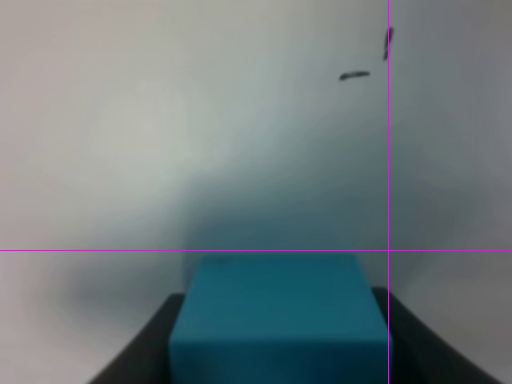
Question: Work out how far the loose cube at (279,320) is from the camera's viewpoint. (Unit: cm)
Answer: 11.1

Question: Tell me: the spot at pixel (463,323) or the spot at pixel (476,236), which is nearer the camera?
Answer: spot at pixel (463,323)

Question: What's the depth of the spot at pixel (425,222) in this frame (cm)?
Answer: 13.8

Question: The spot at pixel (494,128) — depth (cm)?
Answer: 12.8

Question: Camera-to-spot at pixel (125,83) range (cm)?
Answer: 13.0

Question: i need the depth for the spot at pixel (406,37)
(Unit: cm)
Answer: 12.5

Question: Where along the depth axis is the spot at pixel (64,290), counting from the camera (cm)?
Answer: 14.6

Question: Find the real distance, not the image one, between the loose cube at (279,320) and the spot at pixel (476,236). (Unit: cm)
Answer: 6.5

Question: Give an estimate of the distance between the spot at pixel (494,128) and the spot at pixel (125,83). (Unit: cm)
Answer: 9.8

